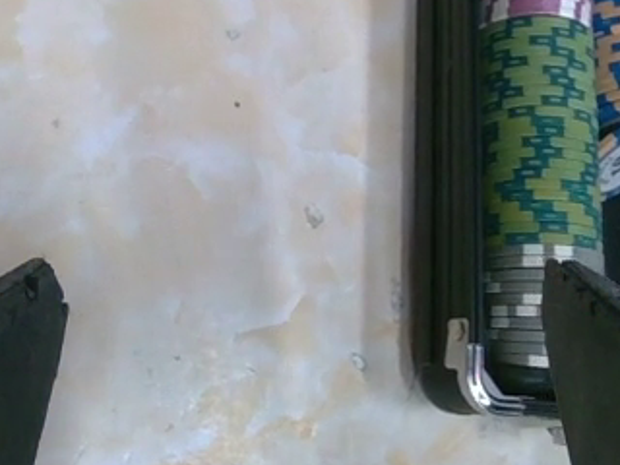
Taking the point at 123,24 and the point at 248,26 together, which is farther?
the point at 248,26

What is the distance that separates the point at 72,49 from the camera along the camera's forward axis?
23.4 cm

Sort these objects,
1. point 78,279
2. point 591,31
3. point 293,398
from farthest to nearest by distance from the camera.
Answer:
point 591,31 > point 293,398 > point 78,279

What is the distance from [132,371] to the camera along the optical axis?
0.751 ft

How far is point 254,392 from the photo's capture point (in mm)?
245

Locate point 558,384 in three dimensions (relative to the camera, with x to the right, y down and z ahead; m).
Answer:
(0.041, 0.025, 0.142)

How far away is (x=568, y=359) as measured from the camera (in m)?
0.14

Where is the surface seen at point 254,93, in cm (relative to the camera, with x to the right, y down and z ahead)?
(-1.7, -4.4, 26.0)

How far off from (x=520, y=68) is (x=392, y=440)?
0.12 m

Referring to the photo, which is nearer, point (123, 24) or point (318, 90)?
point (123, 24)

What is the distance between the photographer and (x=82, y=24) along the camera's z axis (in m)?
0.24

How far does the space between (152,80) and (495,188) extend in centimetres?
10.9

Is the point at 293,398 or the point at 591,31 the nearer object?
the point at 293,398

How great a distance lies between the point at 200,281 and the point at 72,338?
3.9 centimetres

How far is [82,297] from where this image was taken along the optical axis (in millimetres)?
225

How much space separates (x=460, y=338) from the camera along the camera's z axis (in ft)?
0.81

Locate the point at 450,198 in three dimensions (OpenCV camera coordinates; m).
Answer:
(0.043, -0.011, 0.260)

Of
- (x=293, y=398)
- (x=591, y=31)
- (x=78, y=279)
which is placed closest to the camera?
(x=78, y=279)

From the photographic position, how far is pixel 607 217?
31.6cm

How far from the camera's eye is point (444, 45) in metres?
0.27

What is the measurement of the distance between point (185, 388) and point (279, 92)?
3.78 inches

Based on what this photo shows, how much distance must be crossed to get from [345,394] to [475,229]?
0.209 feet

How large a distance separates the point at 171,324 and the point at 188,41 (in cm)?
8.5
